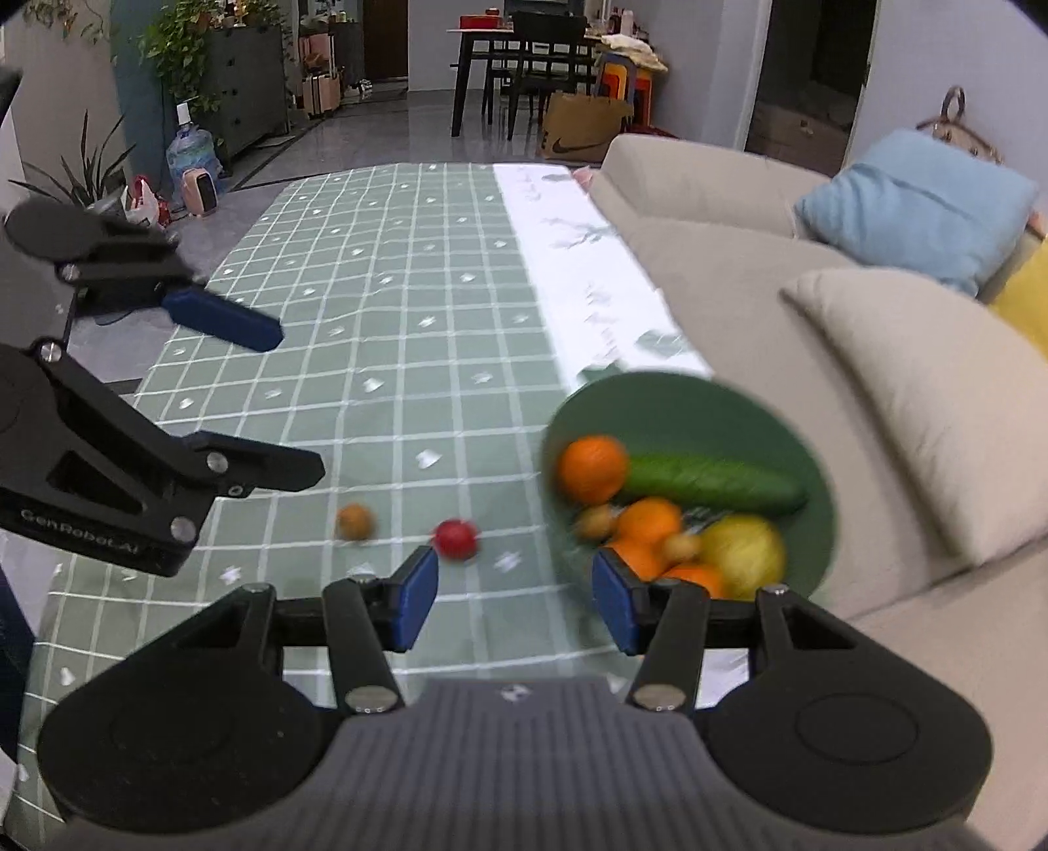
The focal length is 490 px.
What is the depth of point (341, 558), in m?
0.316
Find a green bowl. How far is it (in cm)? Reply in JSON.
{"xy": [655, 387], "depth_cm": 34.3}
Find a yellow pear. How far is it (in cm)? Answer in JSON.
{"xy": [743, 554], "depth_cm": 26.4}
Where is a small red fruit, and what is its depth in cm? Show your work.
Location: (454, 539)
Endpoints: (431, 540), (477, 540)
Size in pixels = 477 − 431 = 46 px
Actual size ≈ 3.0 cm
Depth = focal length × actual size ÷ size in pixels = 490 × 3.0 ÷ 46 = 32.0 cm
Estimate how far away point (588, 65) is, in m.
2.369
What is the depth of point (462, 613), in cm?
29.7
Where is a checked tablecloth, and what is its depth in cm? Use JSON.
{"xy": [407, 294], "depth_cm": 54.0}
